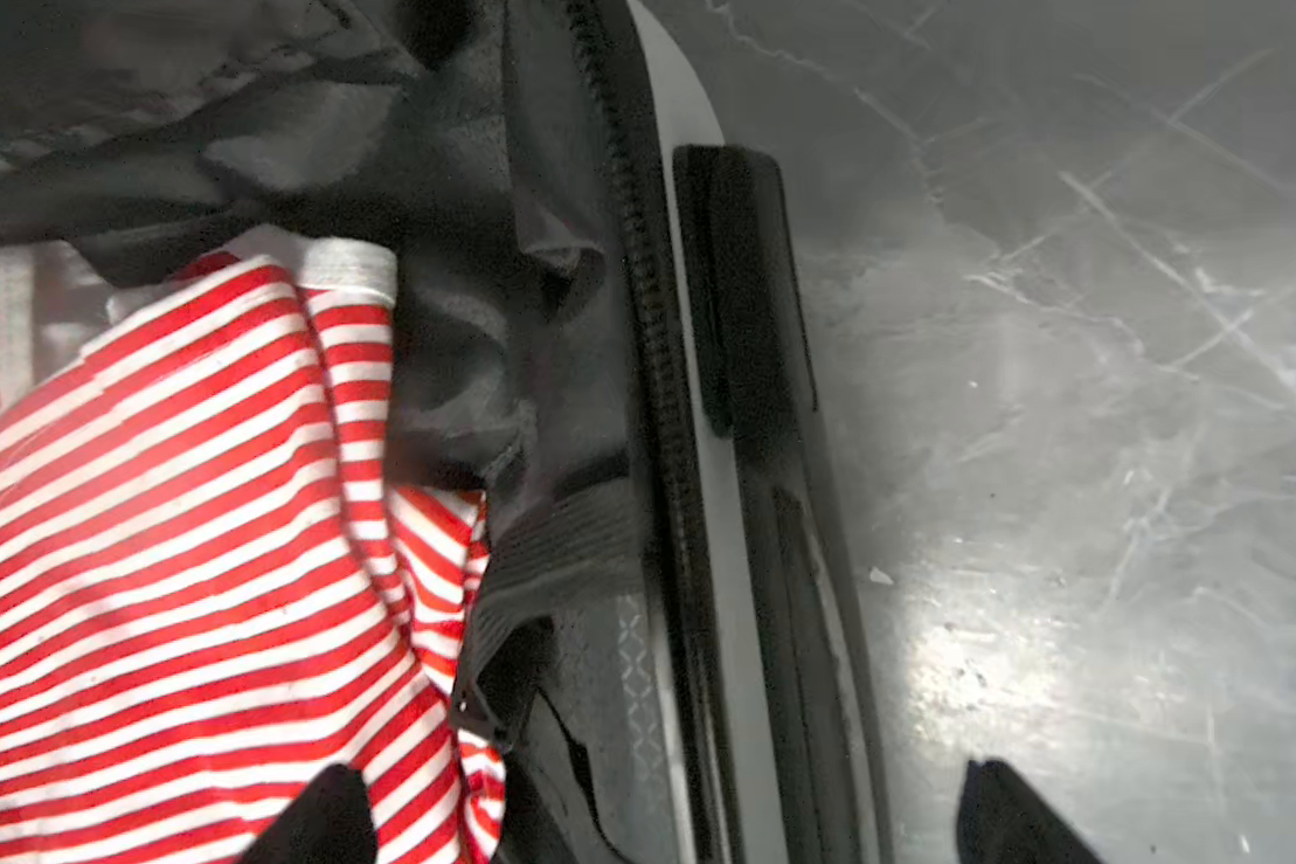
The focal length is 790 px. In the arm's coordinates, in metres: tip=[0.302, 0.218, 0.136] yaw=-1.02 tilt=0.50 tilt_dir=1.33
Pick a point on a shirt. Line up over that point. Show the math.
Shirt: at (164, 573)
Spot straight below the gripper: (806, 505)
Error right in the picture ≈ -0.157 m
Error up in the picture ≈ -0.016 m
Picture right, in the arm's axes = (cos(yaw), sin(yaw)) = (cos(-1.02), sin(-1.02)) = (0.523, -0.852)
Picture up, in the arm's axes = (-sin(yaw), cos(yaw)) = (0.852, 0.523)
Move = error right × picture right + error up × picture up = -0.157 × (0.523, -0.852) + (-0.016) × (0.852, 0.523) = (-0.096, 0.125) m
New position = tip + move = (0.302, 0.218) + (-0.096, 0.125) = (0.206, 0.343) m
Length of the move = √((-0.096)² + 0.125²) = 0.158 m
Lined up before moving (within 0.02 m)? 0.158 ≥ 0.02, so no
